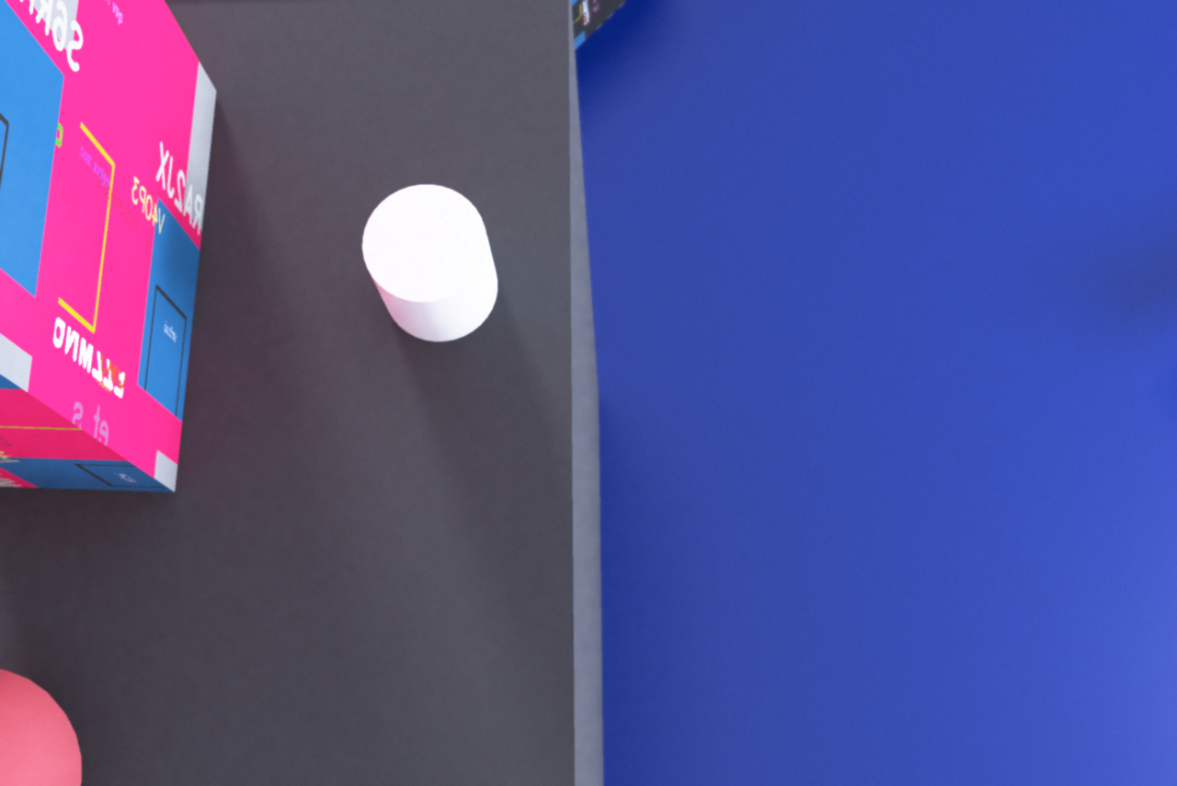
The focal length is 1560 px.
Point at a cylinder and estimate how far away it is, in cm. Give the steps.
Position in the image: (431, 262)
Endpoints: (375, 284), (487, 242)
Size in the image = sqrt((487 - 375)**2 + (284 - 242)**2) = 120 px
Real size ~ 2.3 cm
Depth = focal length * real size / size in the image = 1560 * 2.3 / 120 = 29.9 cm
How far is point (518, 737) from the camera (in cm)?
30.1
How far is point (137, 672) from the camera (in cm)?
30.6
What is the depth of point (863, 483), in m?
0.71
